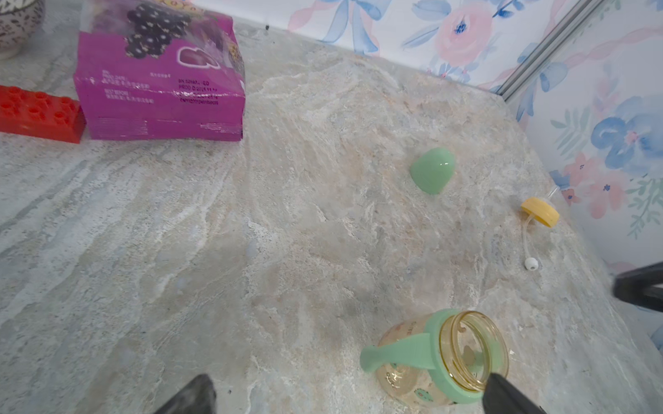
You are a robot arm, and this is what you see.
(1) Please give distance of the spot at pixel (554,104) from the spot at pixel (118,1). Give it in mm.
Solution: ~844 millimetres
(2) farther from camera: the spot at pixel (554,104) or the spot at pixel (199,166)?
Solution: the spot at pixel (554,104)
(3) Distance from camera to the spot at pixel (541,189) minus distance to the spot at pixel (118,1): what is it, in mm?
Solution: ~279 millimetres
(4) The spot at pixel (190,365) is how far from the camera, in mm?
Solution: ~220 millimetres
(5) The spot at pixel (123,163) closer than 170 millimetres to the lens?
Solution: no
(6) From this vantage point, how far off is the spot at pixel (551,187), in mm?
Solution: ~589 millimetres
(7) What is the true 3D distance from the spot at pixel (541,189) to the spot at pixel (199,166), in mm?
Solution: ~639 millimetres
